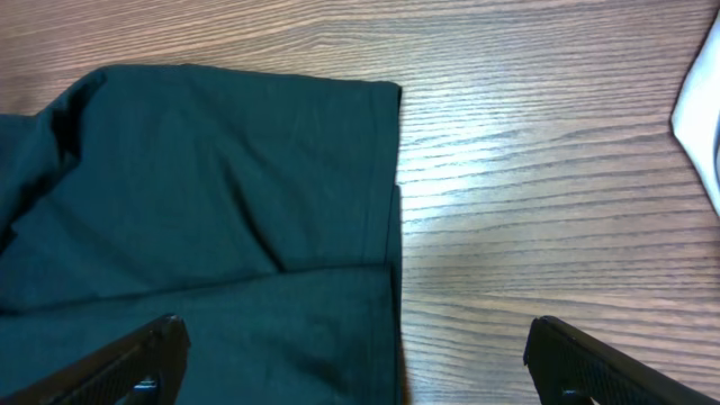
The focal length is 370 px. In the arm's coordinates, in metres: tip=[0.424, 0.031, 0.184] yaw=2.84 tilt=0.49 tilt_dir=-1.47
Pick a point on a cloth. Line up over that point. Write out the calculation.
Cloth: pixel (695, 114)
Spot straight below the gripper: (409, 250)
Offset right in the image ≈ 0.183 m
Offset up in the image ≈ 0.094 m
Image right, in the arm's axes = (cos(yaw), sin(yaw)) = (cos(2.84), sin(2.84)) = (-0.955, 0.297)
Image up, in the arm's axes = (-sin(yaw), cos(yaw)) = (-0.297, -0.955)
Move = offset right · image right + offset up · image up = 0.183 · (-0.955, 0.297) + 0.094 · (-0.297, -0.955) = (-0.203, -0.035) m
Target = tip + move = (0.424, 0.031) + (-0.203, -0.035) = (0.221, -0.004) m
Distance to move = √((-0.203)² + (-0.035)²) = 0.206 m
Already lined up (within 0.02 m)? 0.206 ≥ 0.02, so no
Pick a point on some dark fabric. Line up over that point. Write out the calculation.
Dark fabric: pixel (200, 195)
Spot straight below the gripper: (409, 250)
Offset right in the image ≈ -0.182 m
Offset up in the image ≈ 0.044 m
Image right, in the arm's axes = (cos(yaw), sin(yaw)) = (cos(2.84), sin(2.84)) = (-0.955, 0.297)
Image up, in the arm's axes = (-sin(yaw), cos(yaw)) = (-0.297, -0.955)
Move = offset right · image right + offset up · image up = -0.182 · (-0.955, 0.297) + 0.044 · (-0.297, -0.955) = (0.161, -0.096) m
Target = tip + move = (0.424, 0.031) + (0.161, -0.096) = (0.585, -0.065) m
Distance to move = √(0.161² + (-0.096)²) = 0.187 m
Already lined up (within 0.02 m)? 0.187 ≥ 0.02, so no
